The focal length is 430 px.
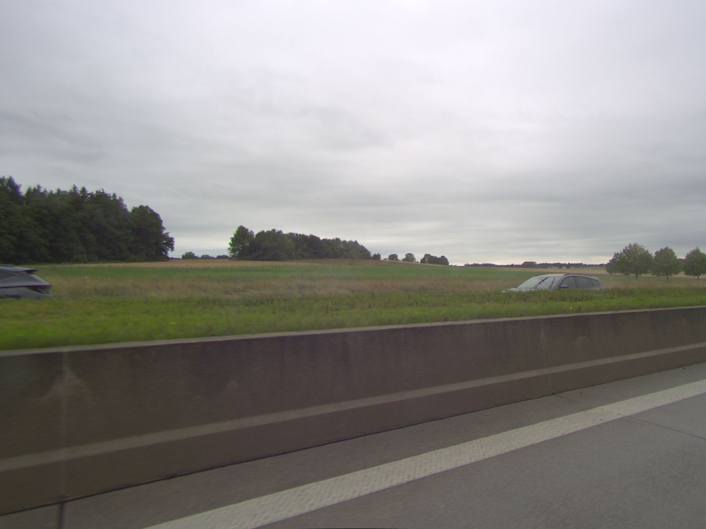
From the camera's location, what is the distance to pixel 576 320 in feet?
19.2

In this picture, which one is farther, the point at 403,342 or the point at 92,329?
the point at 403,342

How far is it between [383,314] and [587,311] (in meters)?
3.20

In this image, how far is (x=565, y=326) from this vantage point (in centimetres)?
563

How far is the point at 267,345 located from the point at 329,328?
77 centimetres

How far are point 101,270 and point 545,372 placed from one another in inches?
2237

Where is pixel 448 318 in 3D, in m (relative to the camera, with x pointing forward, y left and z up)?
(4.95, -1.10, -0.60)

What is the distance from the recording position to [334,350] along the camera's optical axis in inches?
154

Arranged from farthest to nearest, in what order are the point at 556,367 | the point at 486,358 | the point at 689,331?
the point at 689,331 > the point at 556,367 > the point at 486,358

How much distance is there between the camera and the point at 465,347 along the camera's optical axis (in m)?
4.76

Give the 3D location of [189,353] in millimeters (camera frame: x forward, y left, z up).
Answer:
(3278, 1230, -643)

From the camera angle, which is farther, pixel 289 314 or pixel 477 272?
pixel 477 272

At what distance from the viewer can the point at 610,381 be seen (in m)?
5.82

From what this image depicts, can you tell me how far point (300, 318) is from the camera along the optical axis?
4389mm

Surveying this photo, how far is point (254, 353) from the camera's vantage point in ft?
11.8

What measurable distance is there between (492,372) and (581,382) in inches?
65.3

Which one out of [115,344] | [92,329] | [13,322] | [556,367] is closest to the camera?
[115,344]

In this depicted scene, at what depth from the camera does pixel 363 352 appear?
160 inches

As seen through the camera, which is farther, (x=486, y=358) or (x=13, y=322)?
(x=486, y=358)

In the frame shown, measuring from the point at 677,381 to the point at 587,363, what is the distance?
1453 mm

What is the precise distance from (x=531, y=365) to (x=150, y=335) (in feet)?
13.7

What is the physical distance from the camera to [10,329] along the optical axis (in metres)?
3.52

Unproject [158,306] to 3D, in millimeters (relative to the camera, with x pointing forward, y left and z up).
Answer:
(5086, 2265, -466)
